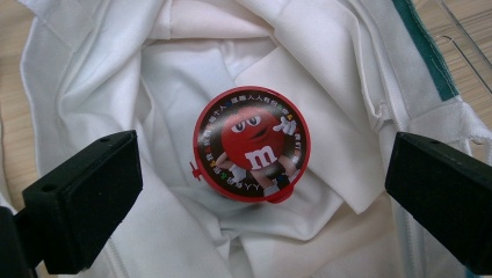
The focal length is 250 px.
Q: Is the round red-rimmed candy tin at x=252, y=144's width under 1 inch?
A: no
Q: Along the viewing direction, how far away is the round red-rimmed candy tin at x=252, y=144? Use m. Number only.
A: 0.134
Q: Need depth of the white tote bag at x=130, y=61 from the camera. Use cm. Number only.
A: 17.9
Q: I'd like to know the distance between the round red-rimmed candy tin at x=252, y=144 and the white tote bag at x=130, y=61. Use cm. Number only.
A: 11.3
